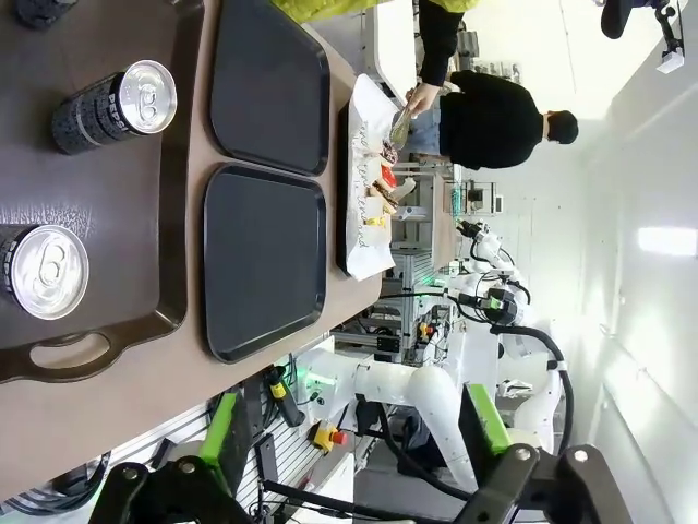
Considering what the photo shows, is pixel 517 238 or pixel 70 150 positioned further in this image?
pixel 517 238

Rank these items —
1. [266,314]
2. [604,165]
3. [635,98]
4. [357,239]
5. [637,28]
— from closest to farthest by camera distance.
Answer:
[266,314] → [357,239] → [637,28] → [635,98] → [604,165]

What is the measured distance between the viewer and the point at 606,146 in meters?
3.908

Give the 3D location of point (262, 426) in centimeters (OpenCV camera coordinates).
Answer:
(-19.7, 36.3, 83.9)

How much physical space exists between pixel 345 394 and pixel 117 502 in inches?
40.86

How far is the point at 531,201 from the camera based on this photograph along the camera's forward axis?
14.315ft

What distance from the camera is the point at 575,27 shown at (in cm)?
324.3

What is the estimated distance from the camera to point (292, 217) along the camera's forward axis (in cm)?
65.4

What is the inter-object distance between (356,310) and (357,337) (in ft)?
6.825

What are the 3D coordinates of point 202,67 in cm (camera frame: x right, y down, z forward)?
(-17.8, -24.3, 41.7)

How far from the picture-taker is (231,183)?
0.498 meters

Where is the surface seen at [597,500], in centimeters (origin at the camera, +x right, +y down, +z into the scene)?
(6.1, 5.7, 7.1)

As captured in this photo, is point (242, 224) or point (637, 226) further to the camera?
point (637, 226)

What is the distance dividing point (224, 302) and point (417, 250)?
2574 mm

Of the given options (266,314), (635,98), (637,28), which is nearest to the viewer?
(266,314)

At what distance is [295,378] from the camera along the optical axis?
3.247ft

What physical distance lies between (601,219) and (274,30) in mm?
4716

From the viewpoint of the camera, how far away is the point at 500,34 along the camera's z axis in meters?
3.683

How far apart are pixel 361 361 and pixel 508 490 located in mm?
1019

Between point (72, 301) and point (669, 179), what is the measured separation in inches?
165.28

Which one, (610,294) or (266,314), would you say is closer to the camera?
(266,314)

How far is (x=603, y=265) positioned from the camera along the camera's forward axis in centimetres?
405.7

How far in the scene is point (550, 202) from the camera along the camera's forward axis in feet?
14.081
